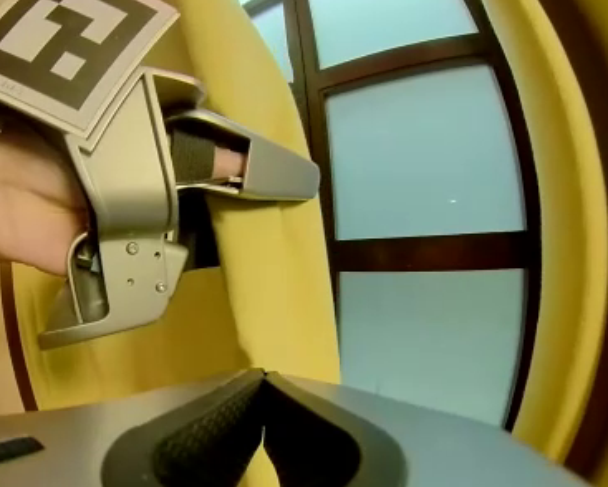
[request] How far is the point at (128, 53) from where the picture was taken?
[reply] 7.4 cm
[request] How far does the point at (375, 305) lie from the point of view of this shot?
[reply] 32.2 cm
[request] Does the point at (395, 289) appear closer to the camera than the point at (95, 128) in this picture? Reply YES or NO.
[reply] NO
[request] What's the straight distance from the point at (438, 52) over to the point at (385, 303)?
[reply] 34.1 cm
